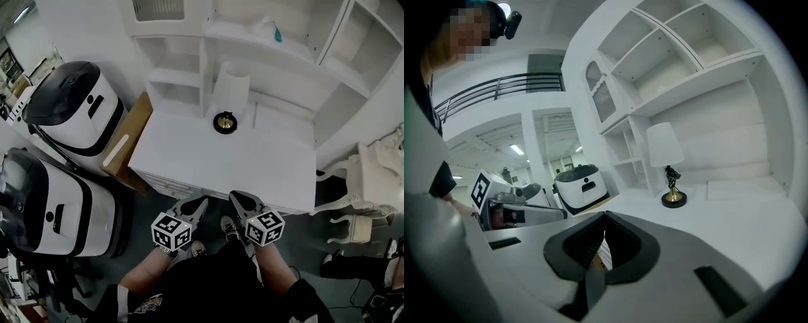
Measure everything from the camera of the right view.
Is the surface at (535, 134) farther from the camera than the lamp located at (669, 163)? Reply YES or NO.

YES

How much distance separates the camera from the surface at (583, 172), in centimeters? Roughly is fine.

Maybe 101 cm.

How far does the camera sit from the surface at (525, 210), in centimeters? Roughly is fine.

That's 11 cm.

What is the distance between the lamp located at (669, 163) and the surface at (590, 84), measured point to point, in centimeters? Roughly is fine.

That's roughly 80 cm.

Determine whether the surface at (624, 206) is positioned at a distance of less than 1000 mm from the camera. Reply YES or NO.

YES

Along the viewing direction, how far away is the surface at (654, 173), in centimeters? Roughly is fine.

54 cm.

